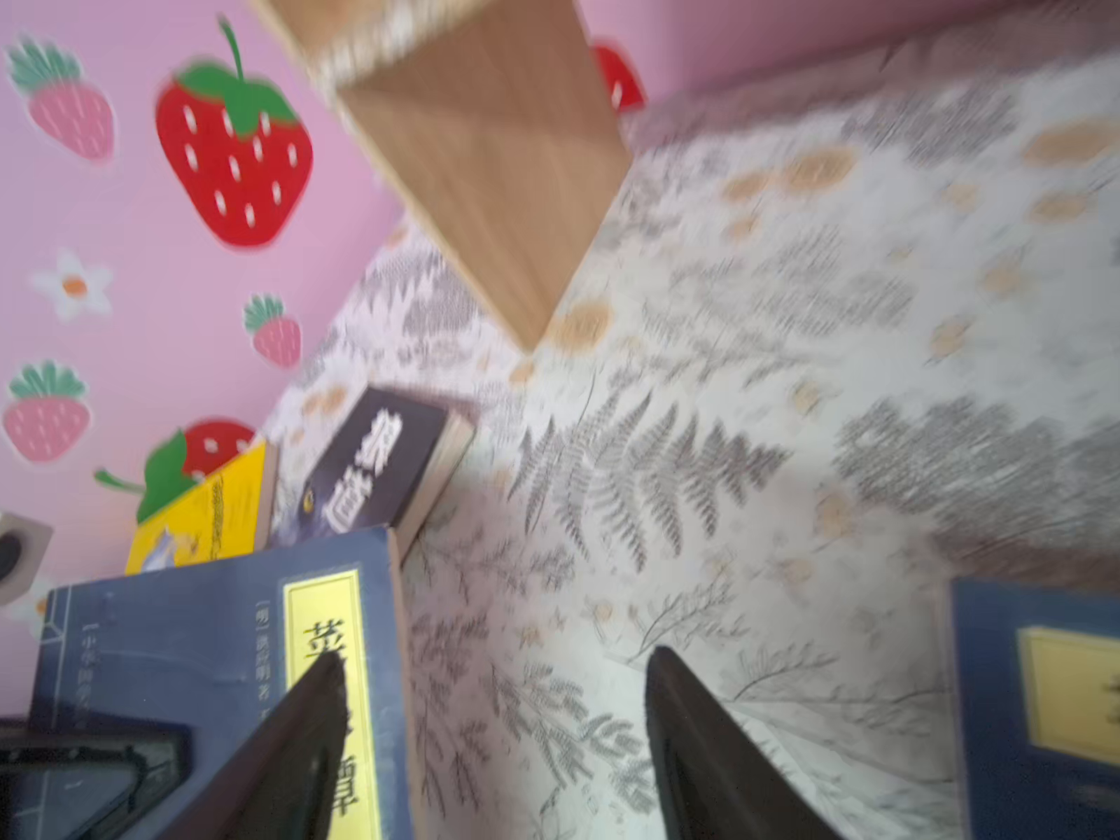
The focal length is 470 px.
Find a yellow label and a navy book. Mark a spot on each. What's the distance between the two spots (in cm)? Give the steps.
Yellow label: pixel (325, 625), depth ≈ 18.3 cm
Navy book: pixel (185, 645), depth ≈ 18.1 cm
Difference in the image plane ≈ 5.3 cm
Depth difference = 18.3 − 18.1 = 0.2 cm
Distance = √(difference in the image plane² + depth difference²) = √(5.3² + 0.2²) = 5.3 cm
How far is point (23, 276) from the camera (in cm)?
44.4
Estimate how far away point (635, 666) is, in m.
0.22
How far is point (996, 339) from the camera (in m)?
0.20
